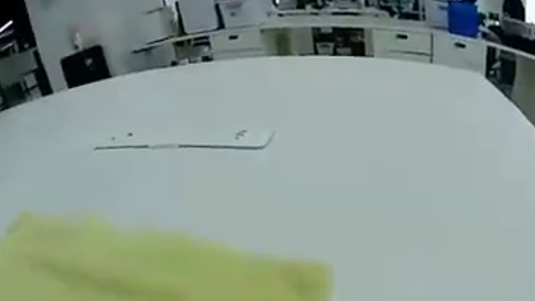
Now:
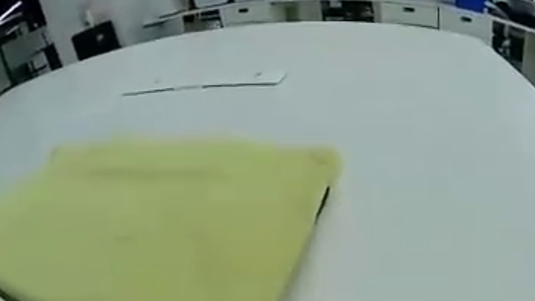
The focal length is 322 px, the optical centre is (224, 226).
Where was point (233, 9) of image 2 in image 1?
[223, 36]
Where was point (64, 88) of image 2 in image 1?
[46, 124]
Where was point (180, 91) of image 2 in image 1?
[156, 149]
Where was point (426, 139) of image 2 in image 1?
[430, 229]
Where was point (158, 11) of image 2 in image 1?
[147, 37]
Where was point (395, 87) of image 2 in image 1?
[396, 151]
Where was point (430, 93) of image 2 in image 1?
[434, 158]
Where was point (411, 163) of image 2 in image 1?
[411, 268]
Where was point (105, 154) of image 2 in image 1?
[69, 237]
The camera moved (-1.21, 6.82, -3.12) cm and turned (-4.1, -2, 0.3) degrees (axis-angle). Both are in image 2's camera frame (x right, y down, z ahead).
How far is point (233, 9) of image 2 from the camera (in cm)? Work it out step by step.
Same point in image 1: (223, 36)
Lens distortion: too large to triangulate
Depth ≈ 195.6 cm
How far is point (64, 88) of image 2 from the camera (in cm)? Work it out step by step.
Same point in image 1: (46, 124)
Lens distortion: too large to triangulate
Depth ≈ 75.8 cm
